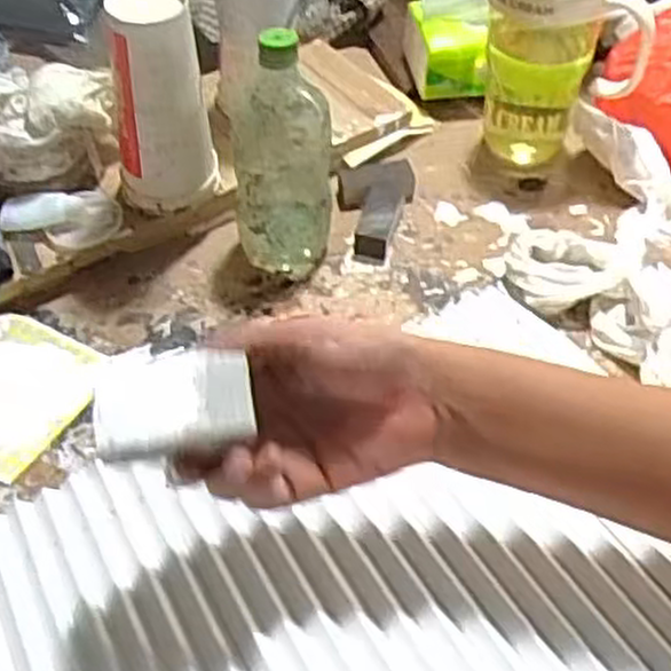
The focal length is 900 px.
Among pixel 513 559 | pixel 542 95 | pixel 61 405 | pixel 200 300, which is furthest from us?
pixel 542 95

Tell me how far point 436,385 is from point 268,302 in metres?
0.329

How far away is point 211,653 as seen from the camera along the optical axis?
1.418 feet

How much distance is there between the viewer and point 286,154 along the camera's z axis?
0.669 meters

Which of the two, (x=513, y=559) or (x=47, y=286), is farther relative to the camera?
(x=47, y=286)

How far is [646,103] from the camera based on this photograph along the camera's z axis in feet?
2.657

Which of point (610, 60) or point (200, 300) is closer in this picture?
point (200, 300)

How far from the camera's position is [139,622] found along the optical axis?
44.4 centimetres

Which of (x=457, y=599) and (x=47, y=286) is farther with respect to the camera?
(x=47, y=286)

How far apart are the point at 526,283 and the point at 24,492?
1.320 ft

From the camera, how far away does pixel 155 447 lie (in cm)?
38.9

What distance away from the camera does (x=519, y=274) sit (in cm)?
71.8

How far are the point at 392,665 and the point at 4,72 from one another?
57.6cm

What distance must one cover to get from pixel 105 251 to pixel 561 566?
446 millimetres

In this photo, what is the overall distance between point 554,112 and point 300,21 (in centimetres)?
24.9

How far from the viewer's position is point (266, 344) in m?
0.418

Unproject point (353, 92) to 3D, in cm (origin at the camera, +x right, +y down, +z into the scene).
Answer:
(1.7, -23.5, 86.1)

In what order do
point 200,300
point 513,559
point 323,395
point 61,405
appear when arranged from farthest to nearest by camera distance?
point 200,300 > point 61,405 > point 513,559 > point 323,395

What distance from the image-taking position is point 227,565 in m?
0.464

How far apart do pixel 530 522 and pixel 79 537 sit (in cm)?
23.4

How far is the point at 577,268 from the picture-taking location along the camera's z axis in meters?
0.711

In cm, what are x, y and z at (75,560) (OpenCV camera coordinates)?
(-13.4, 11.5, 46.5)

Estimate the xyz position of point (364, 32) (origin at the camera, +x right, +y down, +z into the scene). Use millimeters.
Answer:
(31, -324, 955)
